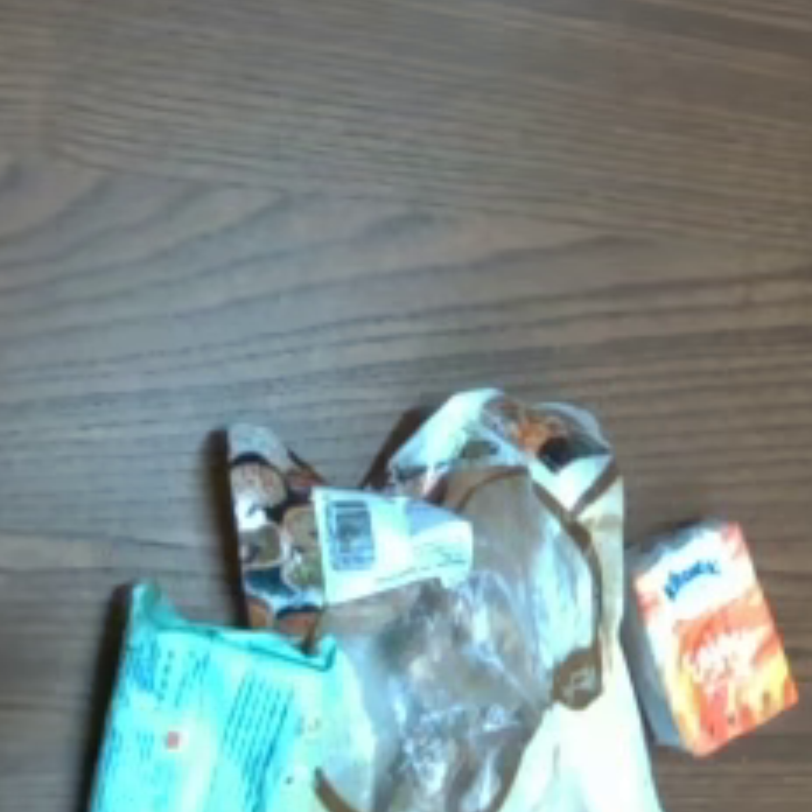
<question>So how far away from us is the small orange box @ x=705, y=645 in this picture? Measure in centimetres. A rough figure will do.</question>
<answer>41 cm</answer>
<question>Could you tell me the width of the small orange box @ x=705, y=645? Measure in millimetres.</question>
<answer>55 mm</answer>
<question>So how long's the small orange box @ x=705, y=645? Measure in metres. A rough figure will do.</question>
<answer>0.08 m</answer>
